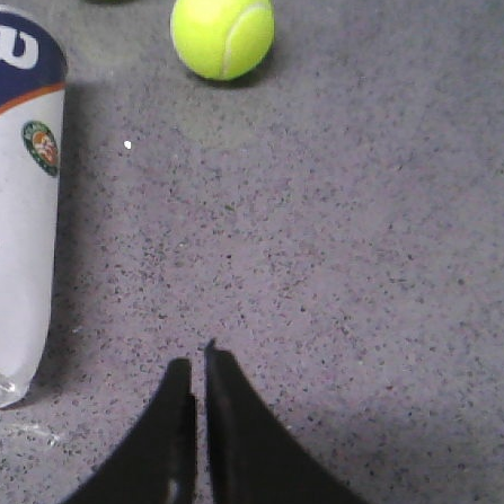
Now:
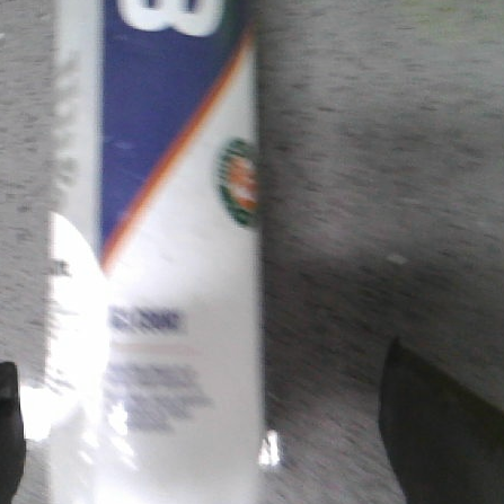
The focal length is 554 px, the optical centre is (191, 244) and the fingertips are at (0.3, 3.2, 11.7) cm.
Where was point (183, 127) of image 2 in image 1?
[2, 105]
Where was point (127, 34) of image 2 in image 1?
out of view
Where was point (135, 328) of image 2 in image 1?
out of view
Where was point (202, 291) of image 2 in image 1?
[1, 183]
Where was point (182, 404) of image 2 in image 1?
out of view
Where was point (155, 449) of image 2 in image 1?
out of view
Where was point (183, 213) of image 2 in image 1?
out of view
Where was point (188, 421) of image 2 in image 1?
out of view
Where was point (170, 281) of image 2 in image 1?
out of view
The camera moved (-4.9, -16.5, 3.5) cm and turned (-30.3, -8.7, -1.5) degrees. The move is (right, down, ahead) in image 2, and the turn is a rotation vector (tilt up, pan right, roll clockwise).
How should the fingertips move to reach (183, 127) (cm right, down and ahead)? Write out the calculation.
Same point in image 1: (2, 105)
Lens distortion: small
Corrected for the turn = (2, 105) rotated by (30.3, 8.7, 1.5) degrees = (55, -286)
Parallax in y = -286 − 127 = -413 px
Pixels from centre = -286 − 244 = -530 px
Depth = (focal length × move down − pixels from centre × move ahead) ÷ parallax = (554 × (-16.5) − (-530) × 3.5) ÷ (-413) = (-9141 − (-1855)) ÷ (-413) = -7286 ÷ (-413) = 17.6 cm
Right of the camera = (x − centre x) × depth ÷ focal length = (183 − 191) × 17.6 ÷ 554 = -0.3 cm
Down from the camera = (y − centre y) × depth ÷ focal length = (127 − 244) × 17.6 ÷ 554 = -3.7 cm
From the fingertips = (right, down, depth) − fingertips = (-0.3, -3.7, 17.6) − (0.3, 3.2, 11.7) = (-0.6, -6.9, 5.9) cm
Is that point where the fingertips would close? no
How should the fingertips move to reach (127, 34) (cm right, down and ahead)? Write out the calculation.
Same point in image 1: out of view, so can't triangulate
Estimated depth ≈ 17.9 cm
Right of the camera = (x − centre x) × depth ÷ focal length = (127 − 191) × 17.9 ÷ 554 = -2.1 cm
Down from the camera = (y − centre y) × depth ÷ focal length = (34 − 244) × 17.9 ÷ 554 = -6.8 cm
From the fingertips = (right, down, depth) − fingertips = (-2.1, -6.8, 17.9) − (0.3, 3.2, 11.7) = (-2.4, -10.0, 6.2) cm
Is that point where the fingertips would close? no
